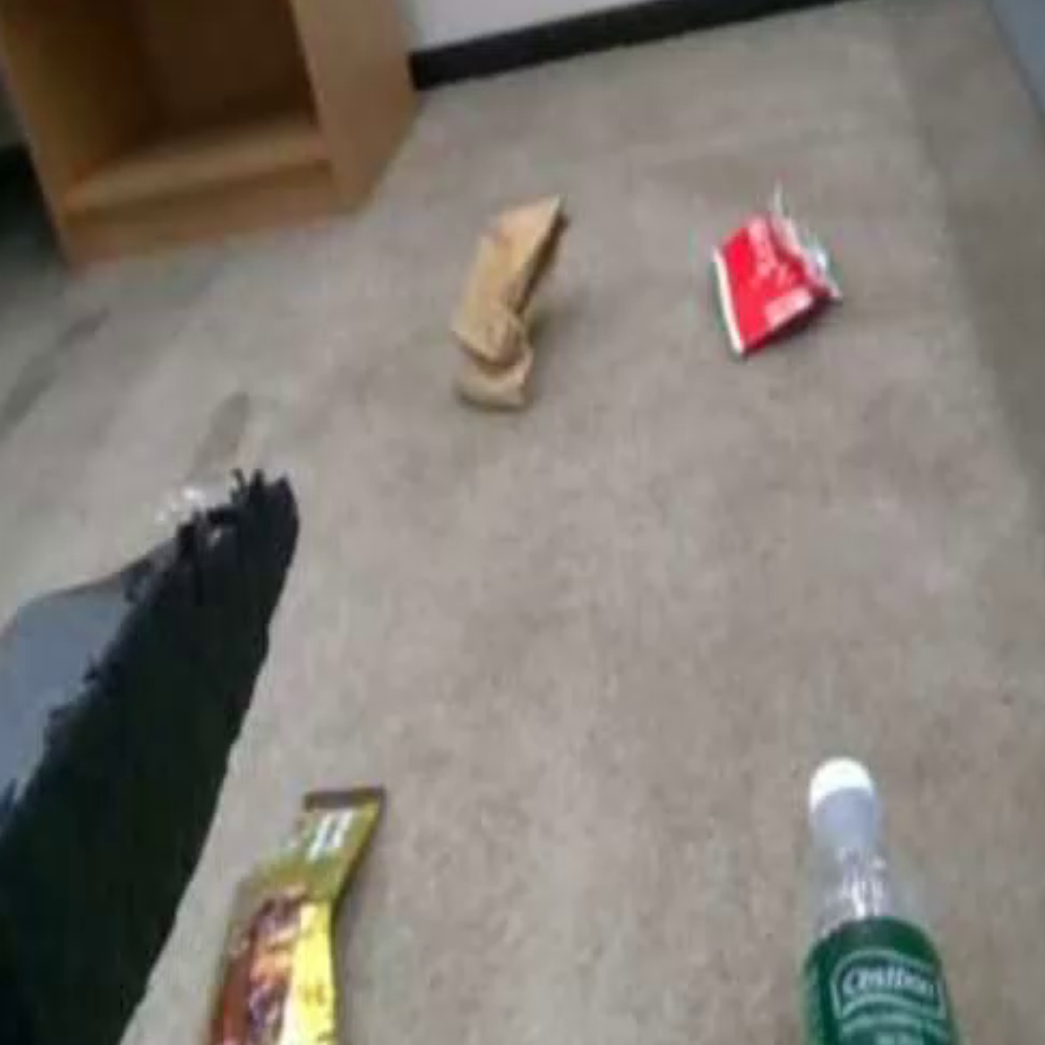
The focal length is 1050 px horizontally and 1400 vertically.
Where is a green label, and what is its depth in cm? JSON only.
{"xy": [876, 1007], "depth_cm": 39.1}
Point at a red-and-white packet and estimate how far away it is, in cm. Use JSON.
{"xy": [777, 280], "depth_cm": 91.7}
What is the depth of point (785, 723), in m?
0.594
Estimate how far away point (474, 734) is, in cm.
63.7
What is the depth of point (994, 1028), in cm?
45.0
